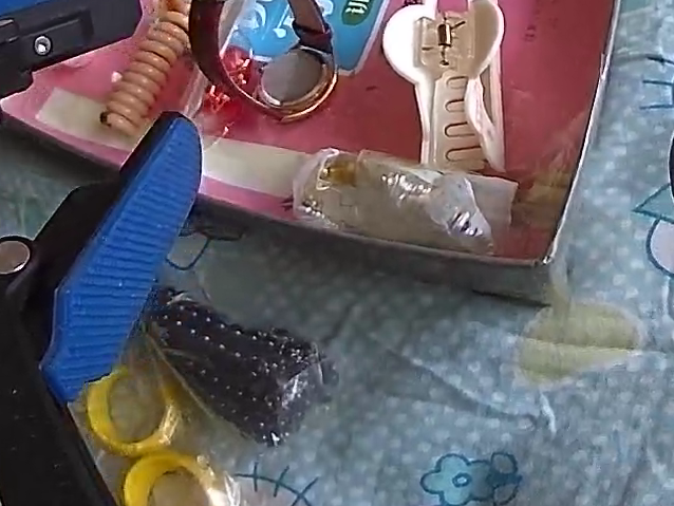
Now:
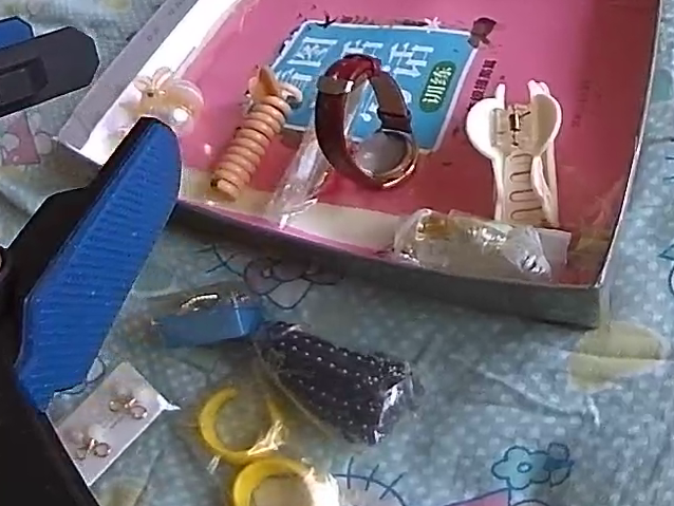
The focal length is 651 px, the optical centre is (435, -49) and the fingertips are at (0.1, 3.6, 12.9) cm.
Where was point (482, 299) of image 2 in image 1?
[409, 264]
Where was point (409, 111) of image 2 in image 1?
[328, 25]
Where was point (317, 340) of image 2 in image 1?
[206, 314]
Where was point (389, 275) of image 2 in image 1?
[293, 232]
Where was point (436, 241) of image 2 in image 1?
[346, 190]
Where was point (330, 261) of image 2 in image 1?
[221, 213]
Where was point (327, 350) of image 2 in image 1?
[217, 327]
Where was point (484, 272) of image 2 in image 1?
[401, 235]
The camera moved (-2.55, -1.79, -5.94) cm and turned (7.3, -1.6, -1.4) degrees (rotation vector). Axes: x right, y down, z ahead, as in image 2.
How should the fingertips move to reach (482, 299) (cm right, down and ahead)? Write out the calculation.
In image 1: (409, 264)
Lens distortion: too large to triangulate
Depth ≈ 22.5 cm
Right of the camera ≈ 1.8 cm
Down from the camera ≈ 13.5 cm
Offset = (right, down, depth) - fingertips = (1.8, 13.5, 22.5) - (0.1, 3.6, 12.9) = (1.7, 9.9, 9.6) cm
Would the fingertips close on that exact spot? no
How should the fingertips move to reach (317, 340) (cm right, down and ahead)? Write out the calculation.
In image 1: (206, 314)
Lens distortion: too large to triangulate
Depth ≈ 22.4 cm
Right of the camera ≈ -4.7 cm
Down from the camera ≈ 15.6 cm
Offset = (right, down, depth) - fingertips = (-4.7, 15.6, 22.4) - (0.1, 3.6, 12.9) = (-4.8, 12.0, 9.5) cm
Would the fingertips close on that exact spot? no
